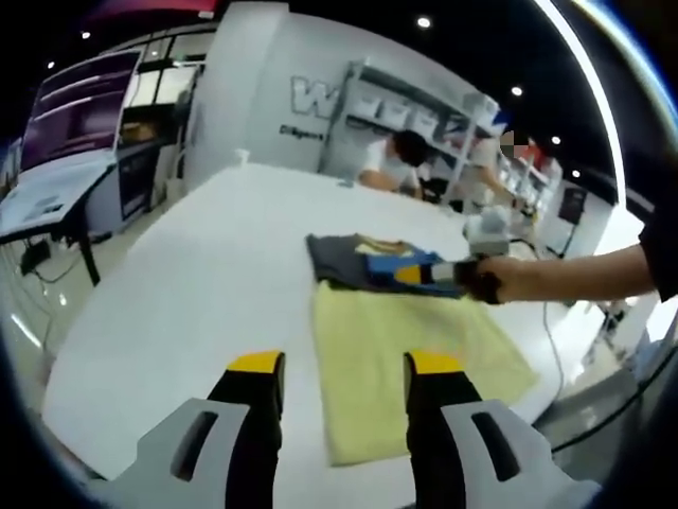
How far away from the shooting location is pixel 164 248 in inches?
11.43

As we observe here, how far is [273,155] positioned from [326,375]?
2.76m

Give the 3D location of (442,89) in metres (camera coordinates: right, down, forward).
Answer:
(1.392, -2.346, 2.335)

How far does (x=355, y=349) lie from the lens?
0.814 feet

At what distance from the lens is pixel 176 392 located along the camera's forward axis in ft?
0.43

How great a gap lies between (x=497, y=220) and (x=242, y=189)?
663mm

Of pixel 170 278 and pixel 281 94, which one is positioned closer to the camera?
pixel 170 278

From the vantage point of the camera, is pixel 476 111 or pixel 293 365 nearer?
pixel 293 365

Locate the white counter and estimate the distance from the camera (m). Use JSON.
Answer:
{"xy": [191, 286], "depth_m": 0.250}

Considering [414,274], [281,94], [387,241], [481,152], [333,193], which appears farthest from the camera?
[281,94]

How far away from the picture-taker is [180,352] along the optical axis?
0.557ft

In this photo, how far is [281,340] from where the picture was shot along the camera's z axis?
23.2 centimetres

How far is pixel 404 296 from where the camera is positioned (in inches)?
14.53

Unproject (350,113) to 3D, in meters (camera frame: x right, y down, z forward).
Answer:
(0.059, -1.399, 1.927)

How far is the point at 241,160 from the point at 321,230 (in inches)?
22.78

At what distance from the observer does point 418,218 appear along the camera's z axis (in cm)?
89.3

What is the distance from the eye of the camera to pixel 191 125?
1.62m

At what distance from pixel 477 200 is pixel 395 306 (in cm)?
155.0

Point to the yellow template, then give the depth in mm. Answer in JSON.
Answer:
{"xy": [371, 361], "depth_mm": 239}
